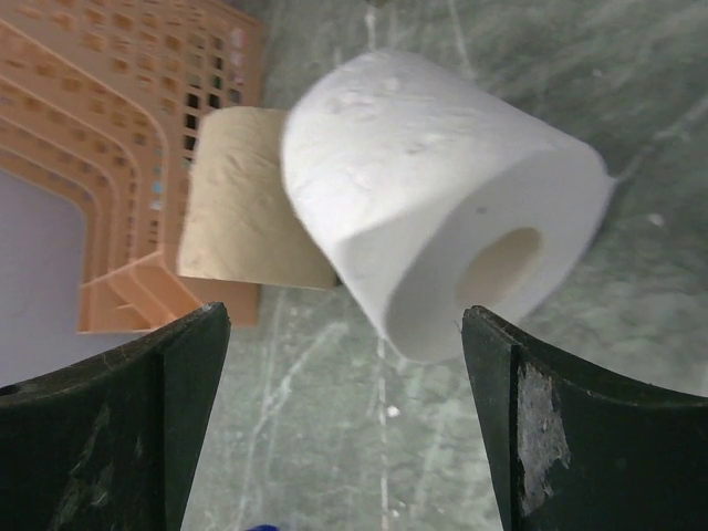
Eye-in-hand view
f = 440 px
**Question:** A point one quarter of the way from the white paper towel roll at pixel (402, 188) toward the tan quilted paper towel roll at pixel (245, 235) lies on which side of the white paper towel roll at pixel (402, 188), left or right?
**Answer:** Left.

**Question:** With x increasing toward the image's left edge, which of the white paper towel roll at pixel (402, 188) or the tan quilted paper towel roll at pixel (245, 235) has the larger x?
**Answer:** The tan quilted paper towel roll.

